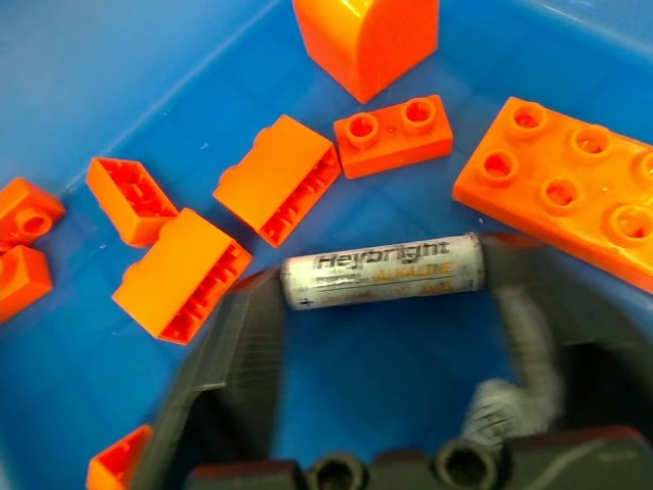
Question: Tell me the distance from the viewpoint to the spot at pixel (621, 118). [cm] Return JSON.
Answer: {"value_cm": 11.0}

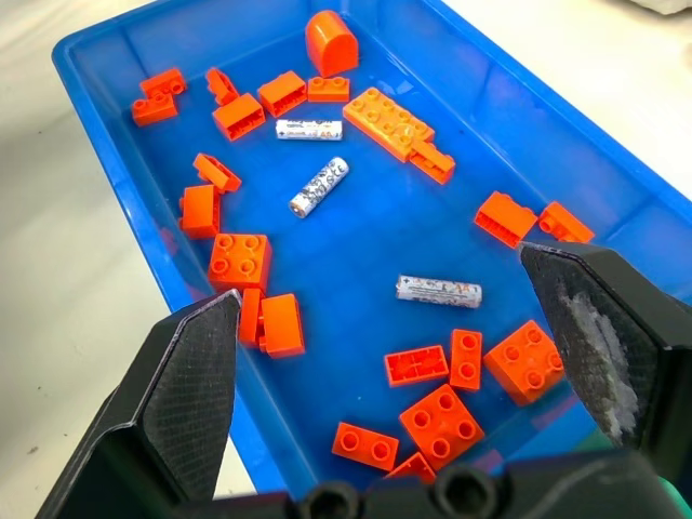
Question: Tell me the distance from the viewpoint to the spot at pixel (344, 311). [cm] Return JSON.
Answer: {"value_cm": 23.1}

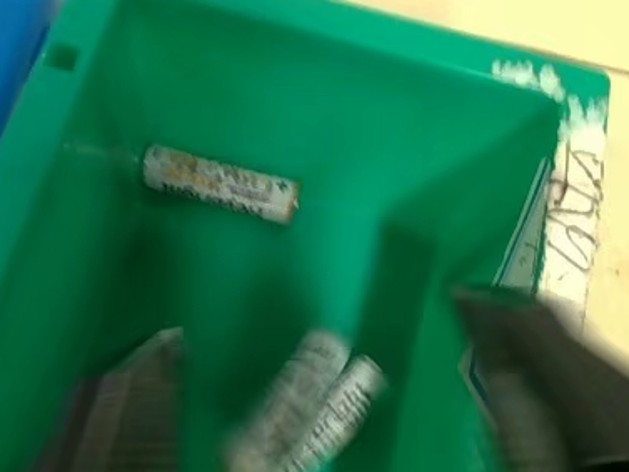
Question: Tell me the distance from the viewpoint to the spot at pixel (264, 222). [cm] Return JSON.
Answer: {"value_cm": 21.9}

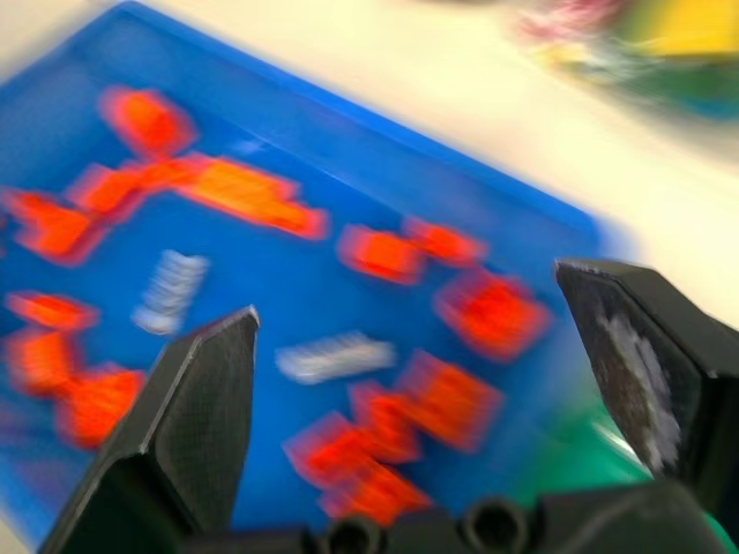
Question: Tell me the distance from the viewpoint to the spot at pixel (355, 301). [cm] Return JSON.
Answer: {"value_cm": 25.1}

